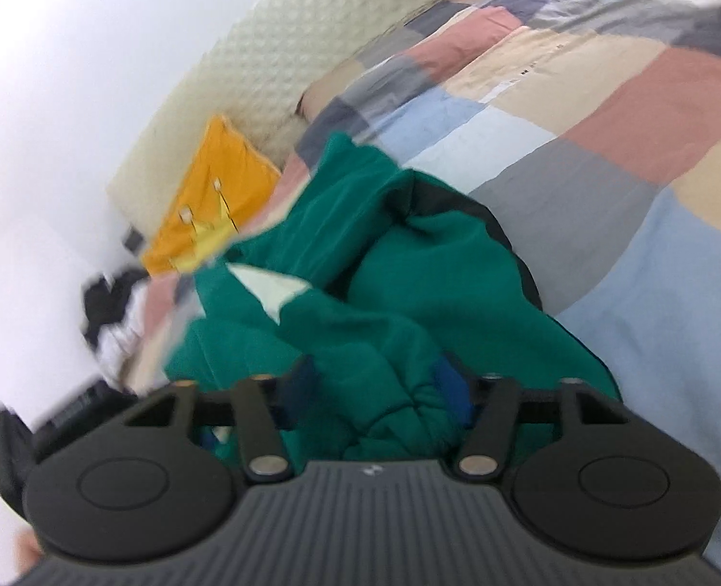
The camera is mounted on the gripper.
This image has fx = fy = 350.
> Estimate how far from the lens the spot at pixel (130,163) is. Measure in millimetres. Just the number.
1050
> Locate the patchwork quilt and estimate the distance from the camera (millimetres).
(658,277), 146 mm
